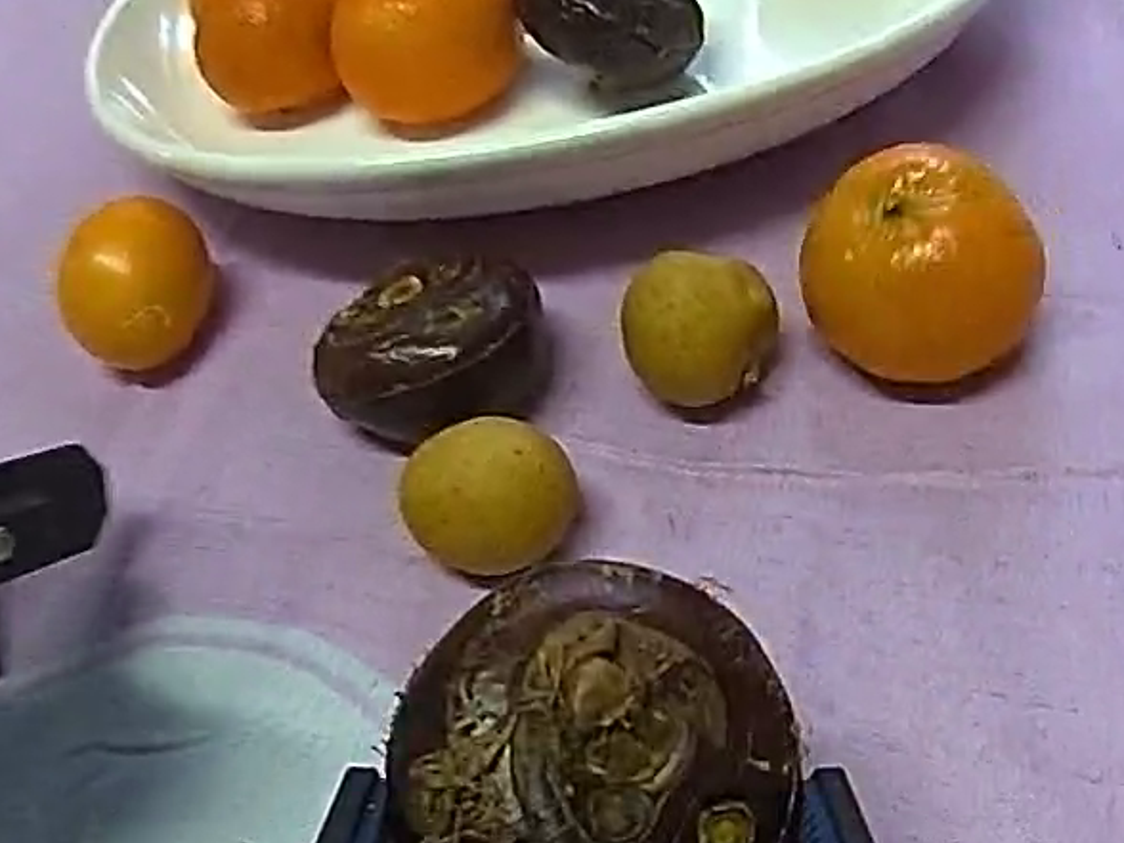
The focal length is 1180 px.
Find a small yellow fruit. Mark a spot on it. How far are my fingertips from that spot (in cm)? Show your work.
Where the fingertips would meet: pixel (609, 826), depth ≈ 12.9 cm
Small yellow fruit: pixel (488, 497), depth ≈ 17.9 cm
Ahead = object depth − fingertip depth = 17.9 − 12.9 = 5.0 cm
Right of the fingertips ≈ -1.8 cm
Down from the fingertips ≈ -3.7 cm
Straight-line distance = √(ahead² + right² + down²) = √(5.0² + (-1.8)² + (-3.7)²) = 6.5 cm
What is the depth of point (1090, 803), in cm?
14.8
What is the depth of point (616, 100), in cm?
26.5
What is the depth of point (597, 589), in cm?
11.8
